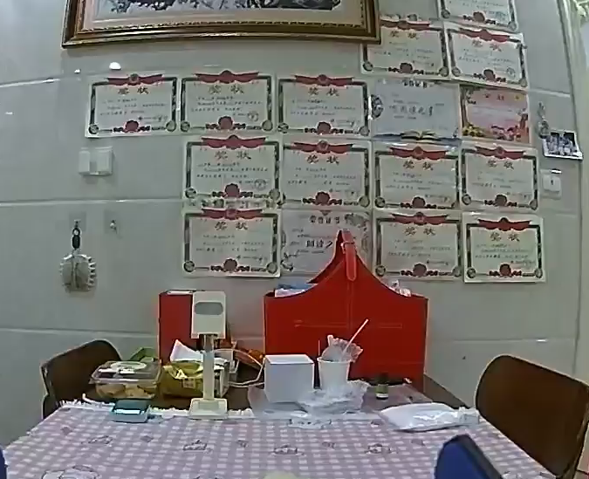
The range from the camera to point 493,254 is 153.1 centimeters.
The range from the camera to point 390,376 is 127.2 centimeters.
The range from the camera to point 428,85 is 154.3 centimeters.
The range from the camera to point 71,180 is 148.8 centimeters.
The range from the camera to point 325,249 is 151.1 centimeters.
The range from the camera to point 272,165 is 151.5 centimeters.
